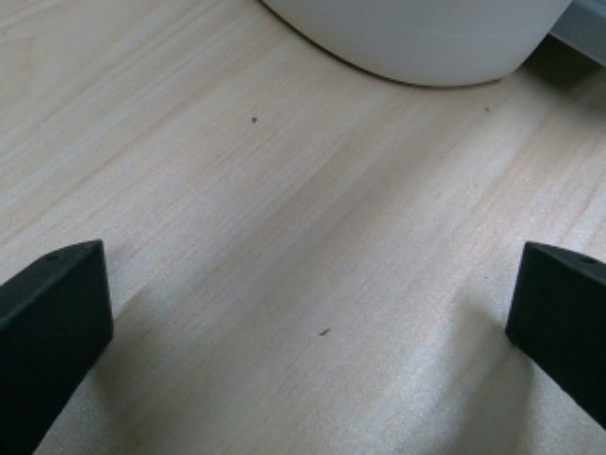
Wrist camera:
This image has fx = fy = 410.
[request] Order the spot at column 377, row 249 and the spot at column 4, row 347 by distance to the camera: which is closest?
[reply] The spot at column 4, row 347.
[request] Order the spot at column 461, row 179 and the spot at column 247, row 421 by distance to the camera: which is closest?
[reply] The spot at column 247, row 421.
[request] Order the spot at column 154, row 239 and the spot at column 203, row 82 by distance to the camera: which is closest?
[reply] The spot at column 154, row 239.
